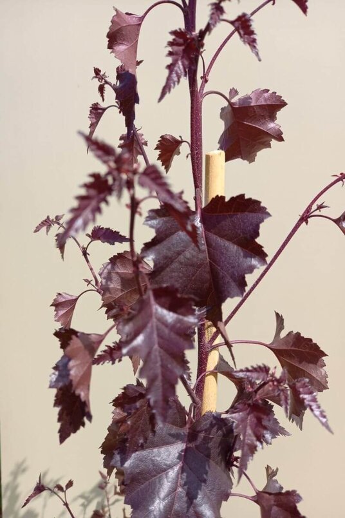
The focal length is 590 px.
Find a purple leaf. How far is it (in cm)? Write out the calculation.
Pixel: (159, 341)
Opposite edges: (159, 421), (161, 288)
Span in pixels = √((161 − 159)² + (421 − 288)²) = 133 px
Real span ≈ 7.2 cm
Depth = focal length × real span ÷ span in pixels = 590 × 7.2 ÷ 133 = 31.9 cm
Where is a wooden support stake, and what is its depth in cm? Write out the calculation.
Pixel: (209, 193)
Opposite edges: (209, 410), (215, 151)
Span in pixels = √((215 − 209)² + (410 − 151)²) = 259 px
Real span ≈ 18.9 cm
Depth = focal length × real span ÷ span in pixels = 590 × 18.9 ÷ 259 = 43.1 cm
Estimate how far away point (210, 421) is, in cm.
41.4
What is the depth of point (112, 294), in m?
0.45
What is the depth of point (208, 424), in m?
0.41
